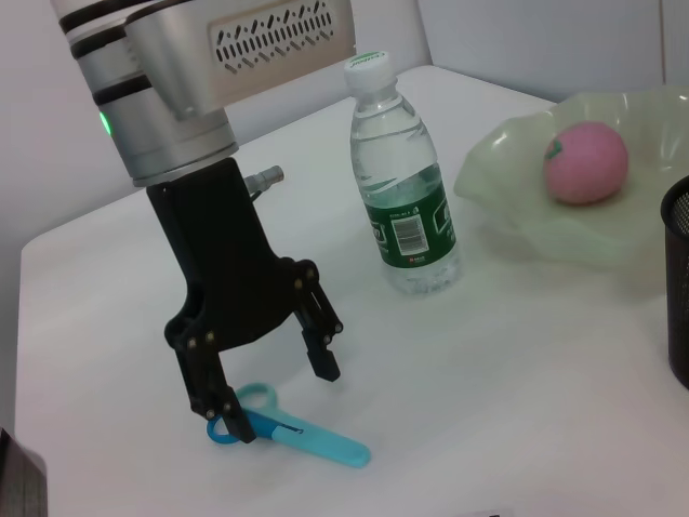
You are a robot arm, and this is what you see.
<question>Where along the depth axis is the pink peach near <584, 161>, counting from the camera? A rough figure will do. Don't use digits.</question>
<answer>Fifty centimetres.</answer>
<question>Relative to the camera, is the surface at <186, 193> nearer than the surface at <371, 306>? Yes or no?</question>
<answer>Yes.</answer>
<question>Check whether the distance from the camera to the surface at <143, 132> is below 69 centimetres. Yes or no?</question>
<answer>Yes.</answer>
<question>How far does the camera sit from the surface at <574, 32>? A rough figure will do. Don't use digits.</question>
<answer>Sixty-five centimetres.</answer>
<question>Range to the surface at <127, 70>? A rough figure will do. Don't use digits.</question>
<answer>Twenty-nine centimetres.</answer>
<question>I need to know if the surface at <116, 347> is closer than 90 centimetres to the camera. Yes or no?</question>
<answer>Yes.</answer>
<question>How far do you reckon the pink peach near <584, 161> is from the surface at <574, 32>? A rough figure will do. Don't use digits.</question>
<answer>Twenty-one centimetres.</answer>
